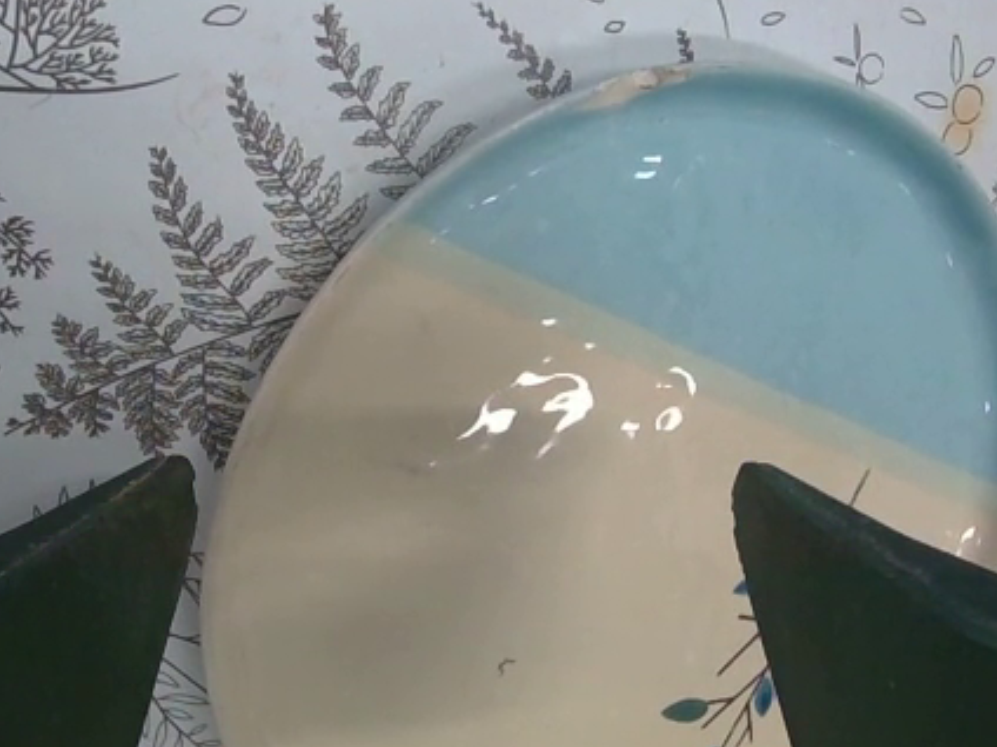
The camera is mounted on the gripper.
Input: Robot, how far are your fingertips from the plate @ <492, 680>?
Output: I estimate 72 millimetres.
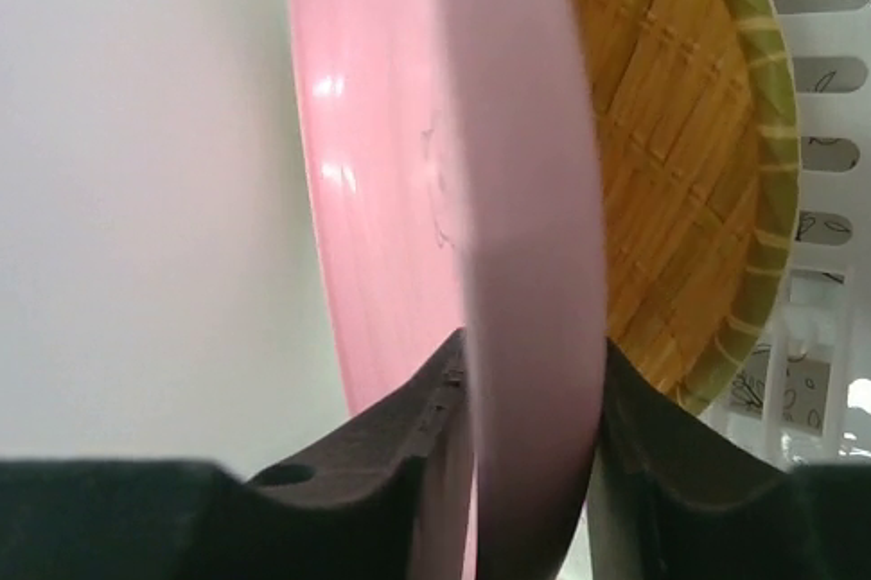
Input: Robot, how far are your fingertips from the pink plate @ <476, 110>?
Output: I estimate 85 millimetres.
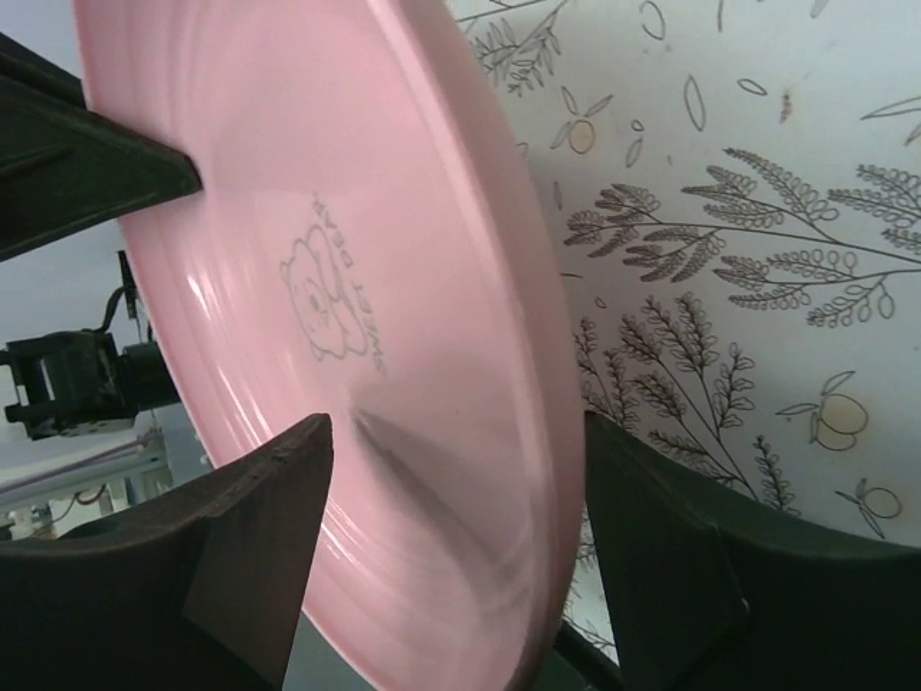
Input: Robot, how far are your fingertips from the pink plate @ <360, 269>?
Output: I estimate 48 millimetres.
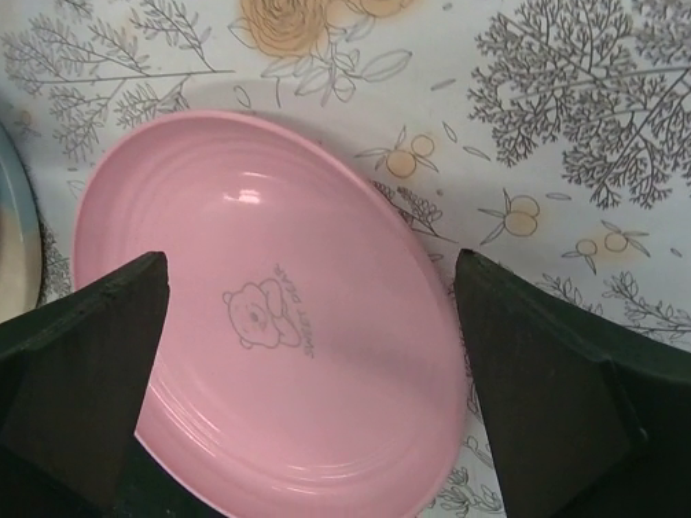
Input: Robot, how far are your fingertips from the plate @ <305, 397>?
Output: I estimate 124 millimetres.
